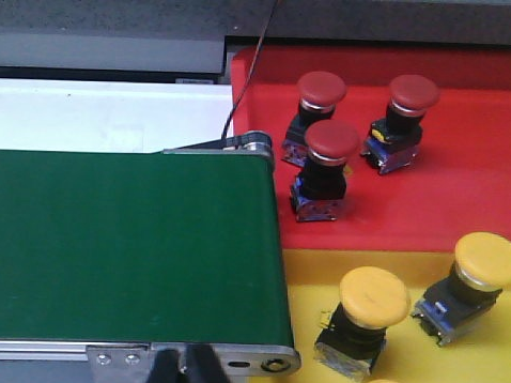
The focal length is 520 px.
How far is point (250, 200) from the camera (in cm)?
34.4
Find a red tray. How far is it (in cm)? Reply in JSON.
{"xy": [463, 186], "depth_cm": 44.9}
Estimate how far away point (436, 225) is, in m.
0.42
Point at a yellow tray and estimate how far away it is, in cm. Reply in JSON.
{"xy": [469, 380], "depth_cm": 34.0}
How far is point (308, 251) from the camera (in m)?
0.37
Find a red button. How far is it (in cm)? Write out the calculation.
Location: (323, 88)
Opposite edges: (298, 88), (345, 88)
Size in the image = 345 − 298 = 47 px
Physical size ≈ 3.6 cm
Distance from the camera = focal length × physical size / size in the image = 520 × 3.6 / 47 = 39.8 cm
